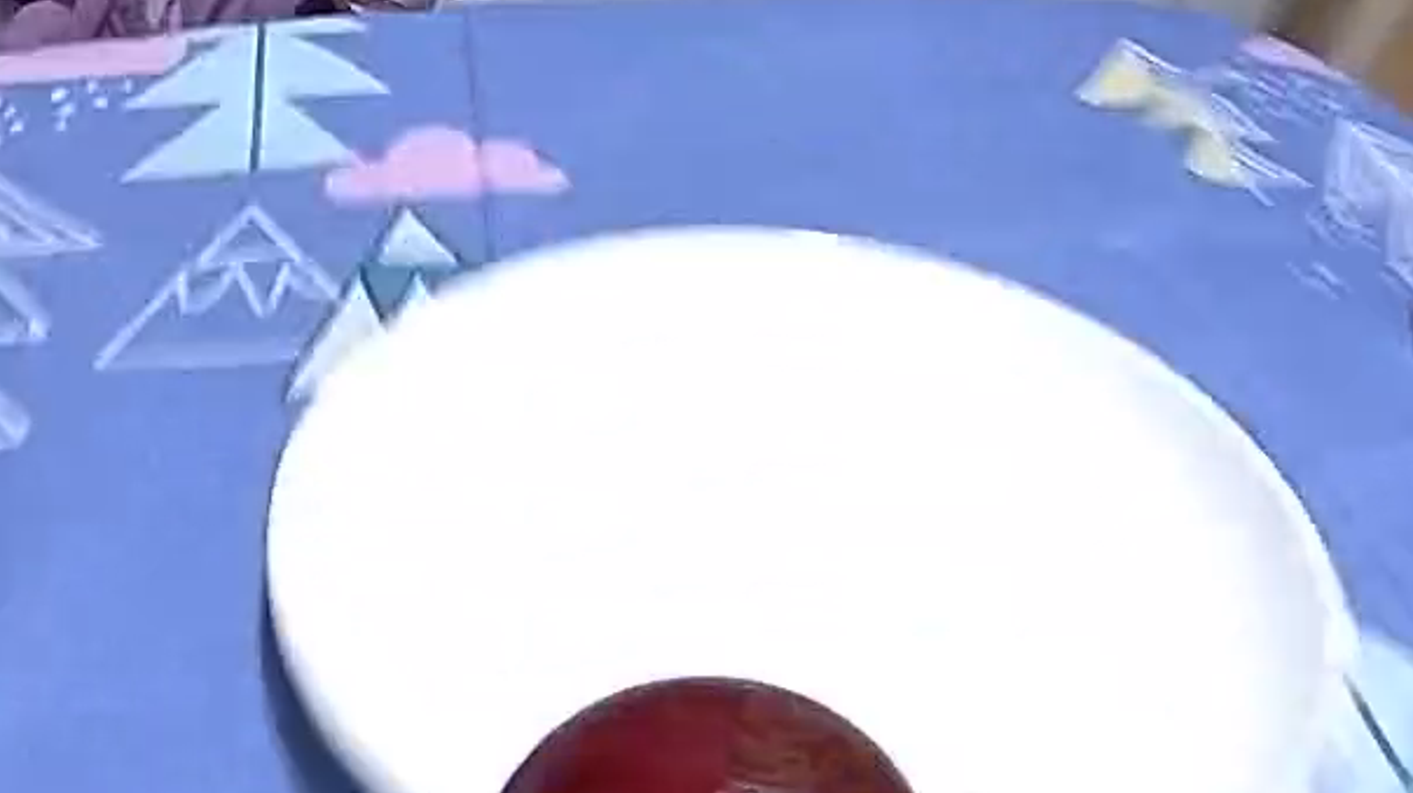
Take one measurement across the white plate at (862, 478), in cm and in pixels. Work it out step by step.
True size ≈ 25.5 cm
Opposite edges: (281, 464), (1342, 662)
Apparent size = sqrt((1342 - 281)^2 + (662 - 464)^2) = 1079 px
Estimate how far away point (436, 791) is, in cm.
26.5
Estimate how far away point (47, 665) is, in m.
0.32
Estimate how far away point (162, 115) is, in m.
0.52
